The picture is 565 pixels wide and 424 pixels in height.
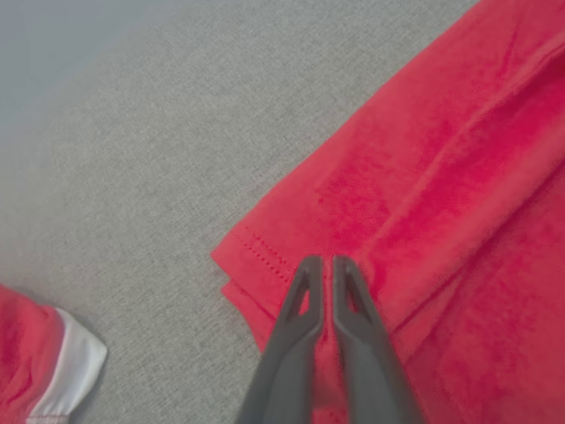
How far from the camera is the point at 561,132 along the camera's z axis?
4.33 inches

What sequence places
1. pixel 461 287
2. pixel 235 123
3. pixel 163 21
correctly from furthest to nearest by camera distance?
pixel 163 21
pixel 235 123
pixel 461 287

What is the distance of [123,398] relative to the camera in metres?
0.151

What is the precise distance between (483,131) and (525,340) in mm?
68

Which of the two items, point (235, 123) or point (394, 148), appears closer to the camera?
point (394, 148)

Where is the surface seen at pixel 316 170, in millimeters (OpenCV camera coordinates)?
(13, -15, 140)

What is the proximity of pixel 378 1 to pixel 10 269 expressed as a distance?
24.7 centimetres

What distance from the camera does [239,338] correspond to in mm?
141

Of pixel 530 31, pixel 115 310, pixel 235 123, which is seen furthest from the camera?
pixel 235 123

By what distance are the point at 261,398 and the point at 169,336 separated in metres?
0.102

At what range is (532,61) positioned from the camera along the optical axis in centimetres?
12.1

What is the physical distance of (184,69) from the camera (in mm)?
241

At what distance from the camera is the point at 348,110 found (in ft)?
0.539

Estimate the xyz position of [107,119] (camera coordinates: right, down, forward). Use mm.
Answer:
(-111, -59, 253)

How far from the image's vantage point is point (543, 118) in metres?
0.115

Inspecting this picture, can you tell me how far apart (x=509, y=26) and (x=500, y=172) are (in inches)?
2.53

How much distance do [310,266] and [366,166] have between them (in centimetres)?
5.6

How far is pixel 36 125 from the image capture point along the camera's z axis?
1.007ft

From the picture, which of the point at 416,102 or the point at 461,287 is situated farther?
the point at 416,102

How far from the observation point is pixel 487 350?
0.100 meters

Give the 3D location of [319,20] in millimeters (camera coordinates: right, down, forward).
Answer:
(21, -106, 204)

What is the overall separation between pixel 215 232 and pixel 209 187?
0.081 feet

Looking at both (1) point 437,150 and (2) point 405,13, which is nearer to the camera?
(1) point 437,150
